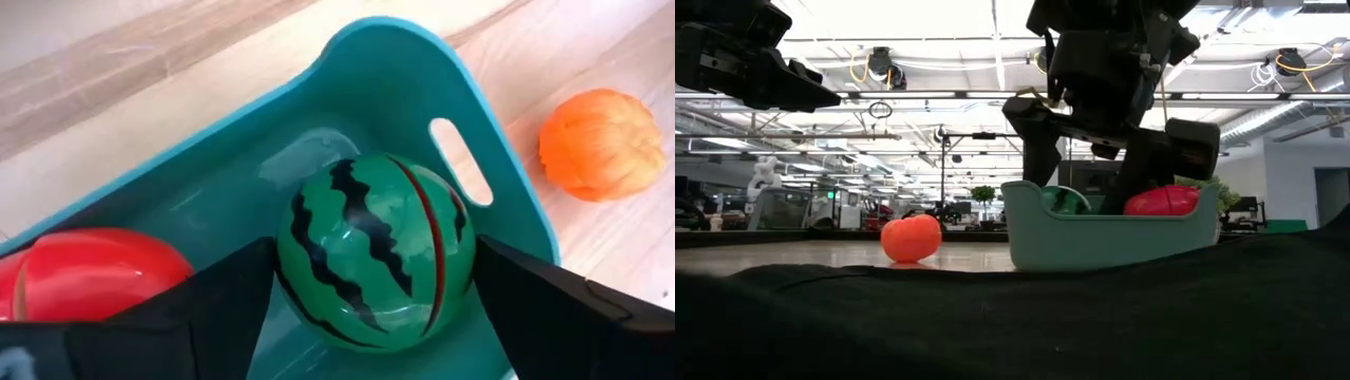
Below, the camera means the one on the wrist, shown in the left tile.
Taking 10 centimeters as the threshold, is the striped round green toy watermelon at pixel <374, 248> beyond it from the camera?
no
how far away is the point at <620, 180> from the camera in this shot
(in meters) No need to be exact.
I'd say 0.14 meters.
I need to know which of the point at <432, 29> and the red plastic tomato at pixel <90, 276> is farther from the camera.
That would be the point at <432, 29>.
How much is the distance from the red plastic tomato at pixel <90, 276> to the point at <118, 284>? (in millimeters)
Straight line: 6 millimeters.
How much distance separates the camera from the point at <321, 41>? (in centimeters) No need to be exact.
Close to 14 centimeters.
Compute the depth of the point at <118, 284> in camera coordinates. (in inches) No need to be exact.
Maybe 3 inches.
